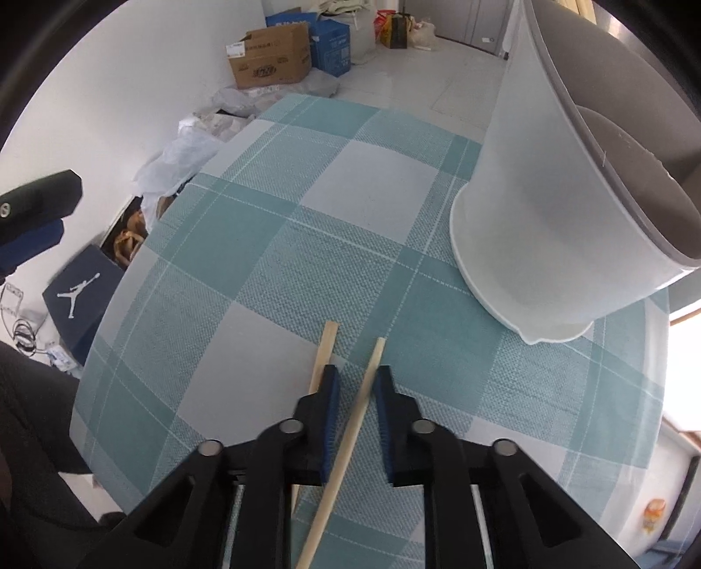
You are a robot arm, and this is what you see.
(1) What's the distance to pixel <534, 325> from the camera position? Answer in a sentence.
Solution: Pixel <534, 325> has a depth from the camera of 11.4 centimeters.
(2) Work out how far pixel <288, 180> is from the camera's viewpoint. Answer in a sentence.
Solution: The camera's distance to pixel <288, 180> comes out to 15.7 centimeters.
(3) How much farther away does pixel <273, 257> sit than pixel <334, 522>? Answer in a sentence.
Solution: Along the optical axis, pixel <273, 257> is offset behind pixel <334, 522> by 4.4 centimeters.
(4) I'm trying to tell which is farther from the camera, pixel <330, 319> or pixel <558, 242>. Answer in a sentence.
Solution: As for pixel <330, 319> and pixel <558, 242>, the farther away is pixel <330, 319>.
